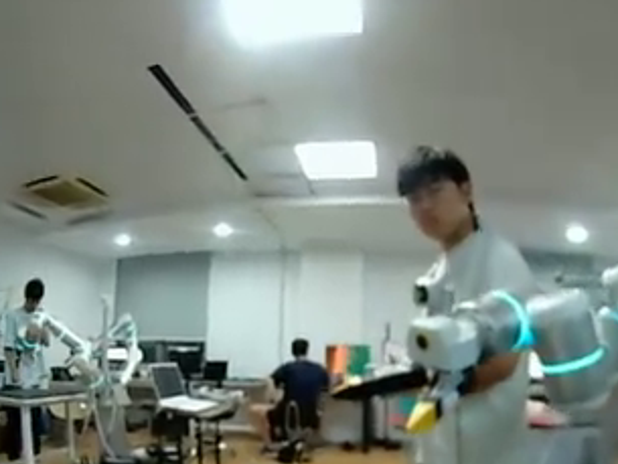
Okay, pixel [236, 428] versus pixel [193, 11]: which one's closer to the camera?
Pixel [193, 11]

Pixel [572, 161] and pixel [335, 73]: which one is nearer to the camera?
Pixel [335, 73]

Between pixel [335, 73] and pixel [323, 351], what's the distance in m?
About 3.42 meters

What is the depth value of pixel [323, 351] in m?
About 4.91 meters

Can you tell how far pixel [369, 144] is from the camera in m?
About 3.24 meters

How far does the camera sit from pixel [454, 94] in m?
About 2.52 meters

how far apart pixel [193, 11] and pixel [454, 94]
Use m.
About 1.61 meters

